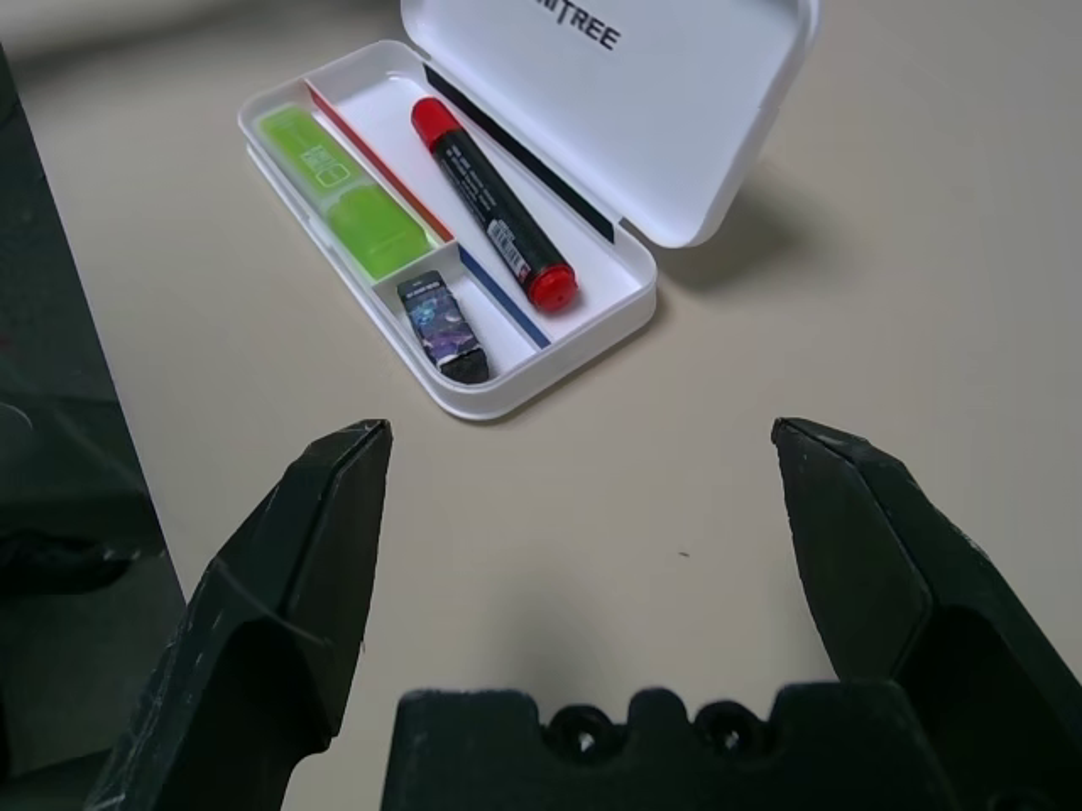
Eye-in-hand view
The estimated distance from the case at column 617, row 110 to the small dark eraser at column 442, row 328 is 0.10 m.
